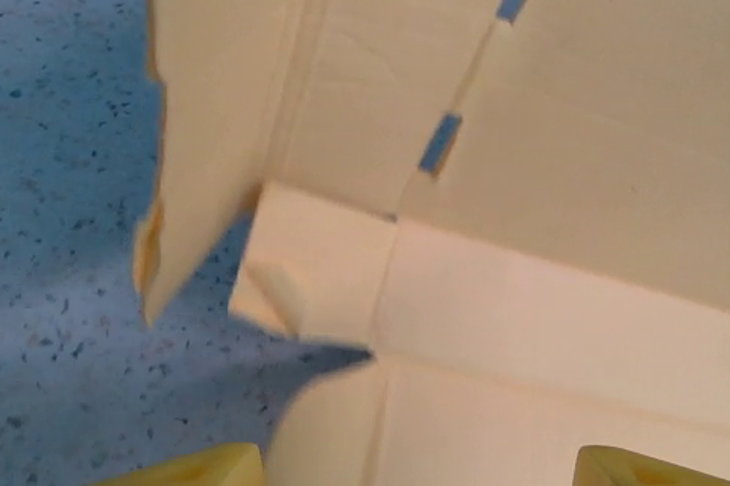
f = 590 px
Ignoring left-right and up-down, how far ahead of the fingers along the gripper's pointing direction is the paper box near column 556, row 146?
74 millimeters
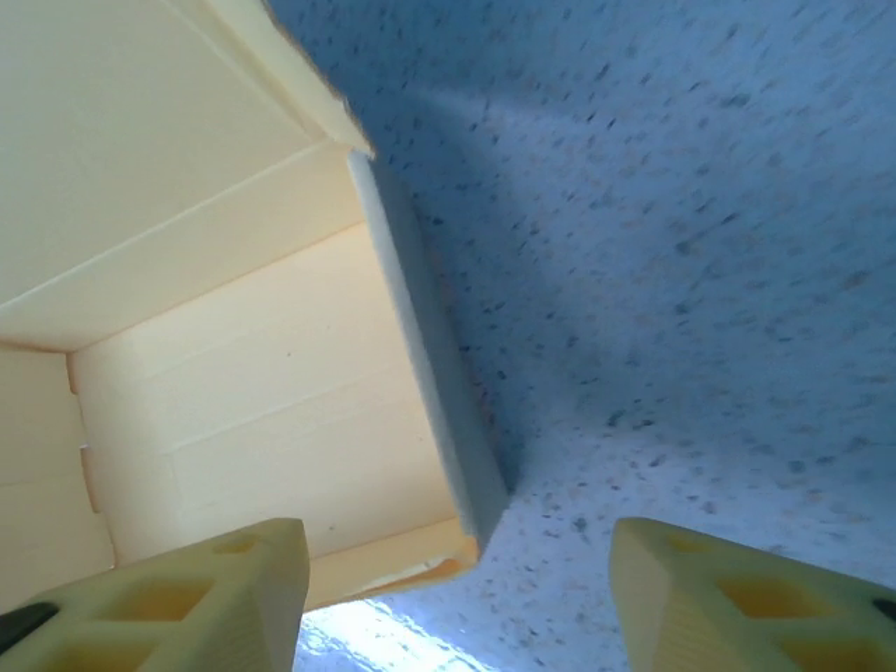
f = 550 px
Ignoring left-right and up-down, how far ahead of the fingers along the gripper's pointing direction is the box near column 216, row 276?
108 millimeters
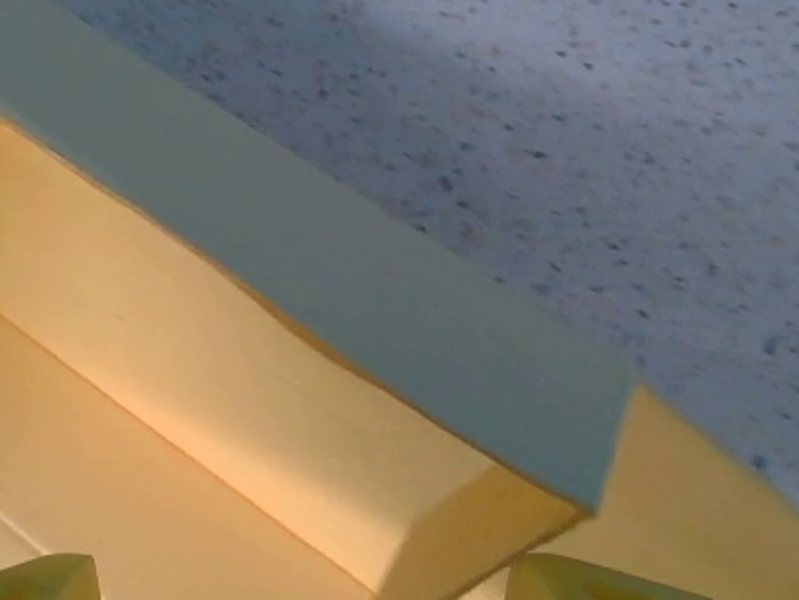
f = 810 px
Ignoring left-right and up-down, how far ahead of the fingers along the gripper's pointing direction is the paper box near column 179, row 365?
87 millimeters
